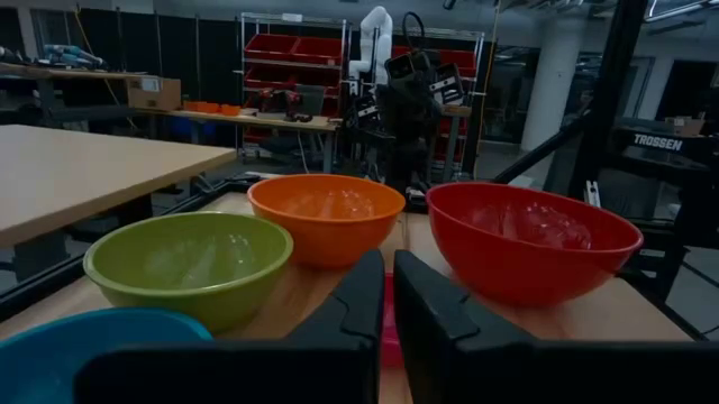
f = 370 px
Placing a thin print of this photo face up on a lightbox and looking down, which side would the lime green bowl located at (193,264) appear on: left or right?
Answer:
left
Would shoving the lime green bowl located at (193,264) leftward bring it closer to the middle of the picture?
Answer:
no
